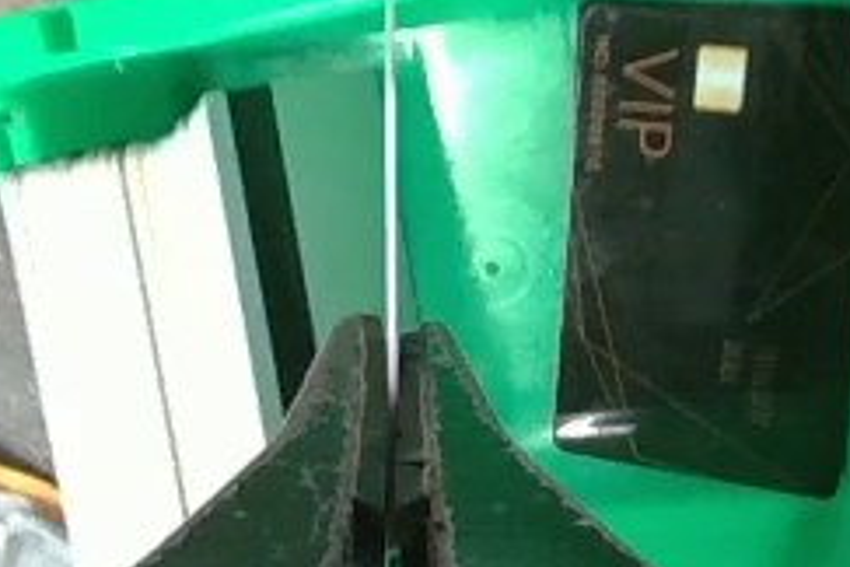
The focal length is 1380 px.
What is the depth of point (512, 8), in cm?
25.8
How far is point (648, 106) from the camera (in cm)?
25.1
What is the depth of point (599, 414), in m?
0.26
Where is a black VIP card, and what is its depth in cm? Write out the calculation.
Pixel: (722, 148)
Opposite edges: (702, 473), (733, 5)
Apparent size = sqrt((733 - 702)^2 + (473 - 5)^2) = 469 px
True size: about 8.7 cm
Depth = focal length * true size / apparent size = 1380 * 8.7 / 469 = 25.6 cm
